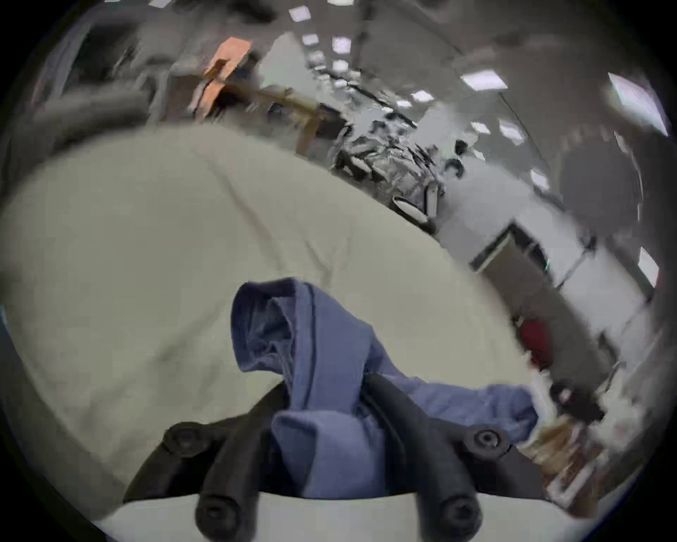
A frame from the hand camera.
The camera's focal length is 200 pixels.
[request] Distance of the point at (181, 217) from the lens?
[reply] Roughly 0.261 meters
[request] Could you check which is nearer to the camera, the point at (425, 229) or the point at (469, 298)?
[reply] The point at (469, 298)
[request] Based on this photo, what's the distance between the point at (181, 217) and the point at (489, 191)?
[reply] Roughly 3.596 meters
